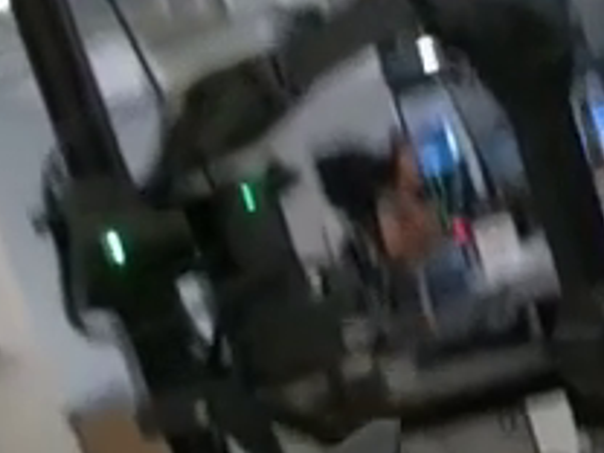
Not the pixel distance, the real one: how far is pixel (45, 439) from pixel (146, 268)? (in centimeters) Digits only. 459.7
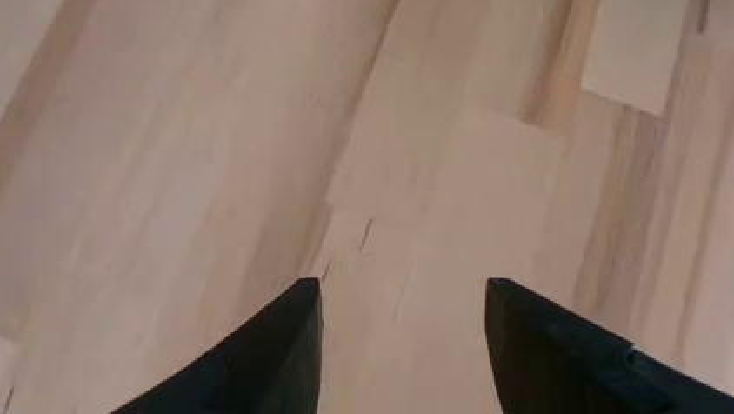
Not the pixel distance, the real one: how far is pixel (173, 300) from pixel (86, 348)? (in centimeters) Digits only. 3.7
